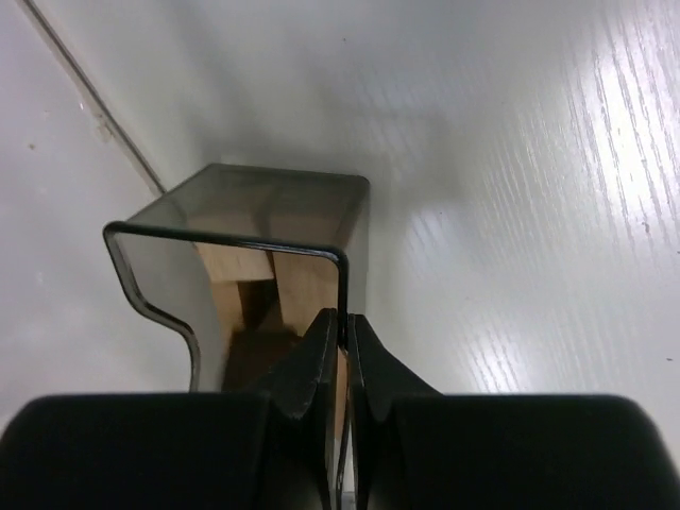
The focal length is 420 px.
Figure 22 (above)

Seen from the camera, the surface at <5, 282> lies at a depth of 313 millimeters.
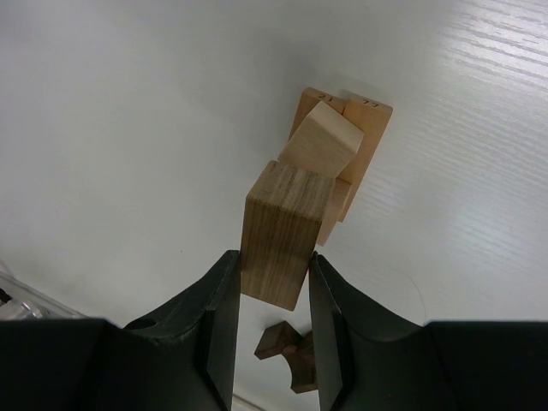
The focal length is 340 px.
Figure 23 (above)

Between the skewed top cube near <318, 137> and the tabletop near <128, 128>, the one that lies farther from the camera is the tabletop.
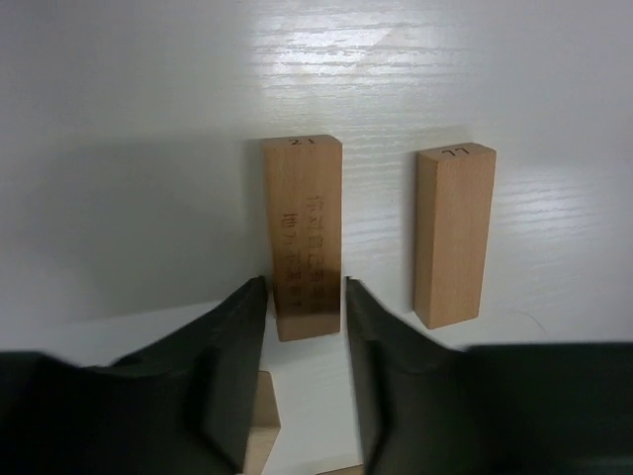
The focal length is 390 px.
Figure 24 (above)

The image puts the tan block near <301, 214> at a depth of 128 millimeters.
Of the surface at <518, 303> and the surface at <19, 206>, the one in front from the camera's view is the surface at <19, 206>.
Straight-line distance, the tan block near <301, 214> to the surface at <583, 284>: 163 millimeters.
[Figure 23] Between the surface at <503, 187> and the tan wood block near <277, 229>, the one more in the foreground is the tan wood block near <277, 229>.
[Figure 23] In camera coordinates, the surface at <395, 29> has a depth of 165 millimeters.
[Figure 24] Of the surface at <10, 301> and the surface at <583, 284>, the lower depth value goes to the surface at <10, 301>.
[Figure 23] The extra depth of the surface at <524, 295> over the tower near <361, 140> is 42 millimeters.
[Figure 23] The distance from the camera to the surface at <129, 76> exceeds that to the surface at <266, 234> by 99 millimeters.
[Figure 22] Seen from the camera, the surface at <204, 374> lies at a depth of 165 millimeters.
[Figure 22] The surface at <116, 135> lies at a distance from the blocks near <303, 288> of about 127 millimeters.
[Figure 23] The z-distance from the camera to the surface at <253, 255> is 140 millimeters.
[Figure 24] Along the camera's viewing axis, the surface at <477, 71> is 137 millimeters out.
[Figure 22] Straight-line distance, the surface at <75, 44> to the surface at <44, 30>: 13 millimeters.
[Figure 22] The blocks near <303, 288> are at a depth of 149 millimeters.
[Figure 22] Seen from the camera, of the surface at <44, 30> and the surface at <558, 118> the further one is the surface at <44, 30>.
